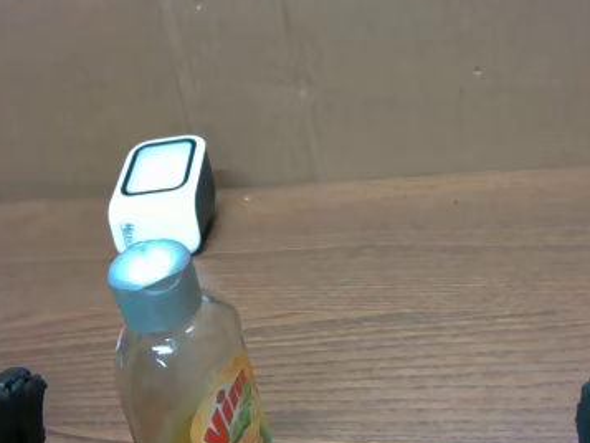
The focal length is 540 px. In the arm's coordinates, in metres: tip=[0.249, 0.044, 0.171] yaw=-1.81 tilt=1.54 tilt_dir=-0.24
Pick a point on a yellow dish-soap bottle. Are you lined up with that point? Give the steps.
Yellow dish-soap bottle: at (197, 419)
Going straight down, the gripper lands: below the picture
Offset right in the picture ≈ -0.065 m
Offset up in the picture ≈ 0.085 m
Picture right, in the arm's axes = (cos(yaw), sin(yaw)) = (cos(-1.81), sin(-1.81)) = (-0.237, -0.972)
Picture up, in the arm's axes = (-sin(yaw), cos(yaw)) = (0.972, -0.237)
Move = offset right · picture right + offset up · picture up = -0.065 · (-0.237, -0.972) + 0.085 · (0.972, -0.237) = (0.098, 0.043) m
New position = tip + move = (0.249, 0.044) + (0.098, 0.043) = (0.347, 0.087) m
Length of the move = √(0.098² + 0.043²) = 0.107 m
Lined up (within 0.02 m)? 0.107 ≥ 0.02, so no
